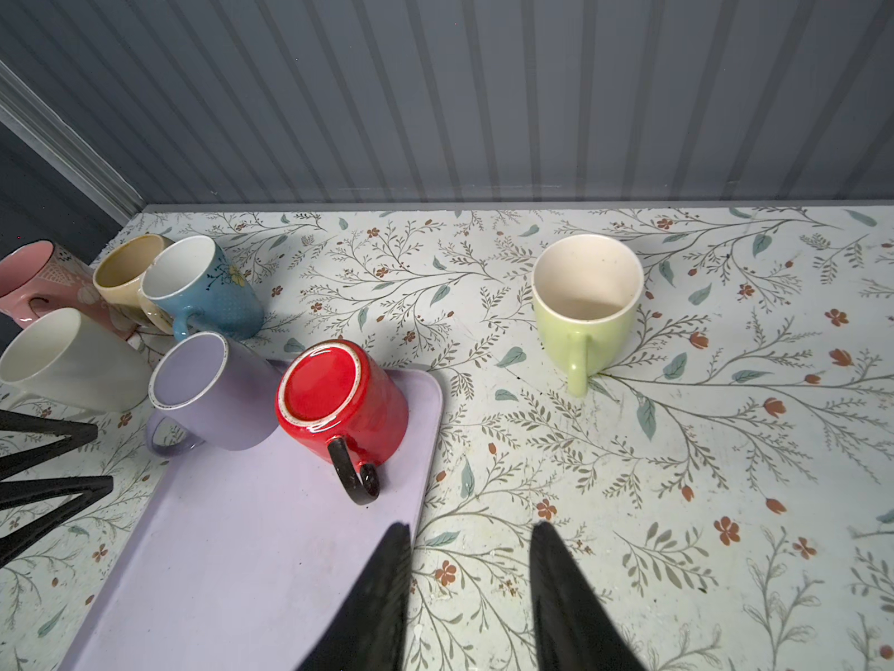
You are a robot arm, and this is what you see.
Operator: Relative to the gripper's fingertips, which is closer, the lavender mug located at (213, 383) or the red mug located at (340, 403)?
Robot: the red mug
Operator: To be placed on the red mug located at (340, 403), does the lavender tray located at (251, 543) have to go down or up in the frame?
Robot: up
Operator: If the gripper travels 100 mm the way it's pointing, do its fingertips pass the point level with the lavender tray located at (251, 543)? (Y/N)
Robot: N
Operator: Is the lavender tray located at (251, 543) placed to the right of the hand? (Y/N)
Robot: N
